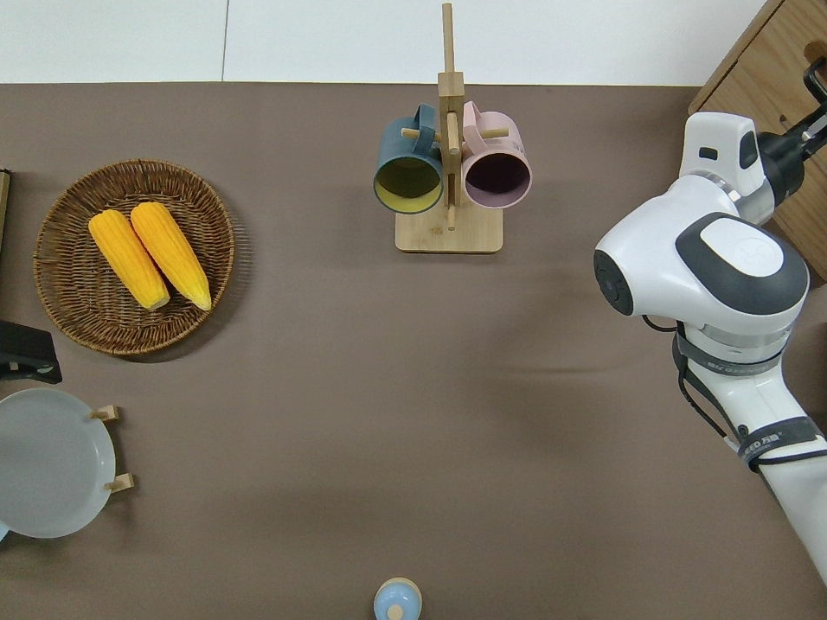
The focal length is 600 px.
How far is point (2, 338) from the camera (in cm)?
43.5
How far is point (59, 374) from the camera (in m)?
0.514
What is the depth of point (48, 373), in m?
0.506
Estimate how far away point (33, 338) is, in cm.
47.1
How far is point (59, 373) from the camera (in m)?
0.514
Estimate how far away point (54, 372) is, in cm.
50.6
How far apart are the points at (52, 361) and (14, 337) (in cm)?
3.4
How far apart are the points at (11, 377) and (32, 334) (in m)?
0.040
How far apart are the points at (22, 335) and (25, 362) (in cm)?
2.1
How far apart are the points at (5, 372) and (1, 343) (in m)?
0.046
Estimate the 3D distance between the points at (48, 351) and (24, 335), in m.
0.024
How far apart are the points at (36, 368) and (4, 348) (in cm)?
5.5
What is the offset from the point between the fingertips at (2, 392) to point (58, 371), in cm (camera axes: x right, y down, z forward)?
5.4, -1.9, -0.8
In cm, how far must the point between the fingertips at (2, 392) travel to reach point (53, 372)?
5.8
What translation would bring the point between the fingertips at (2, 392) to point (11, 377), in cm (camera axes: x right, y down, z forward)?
4.4, -1.8, -4.7
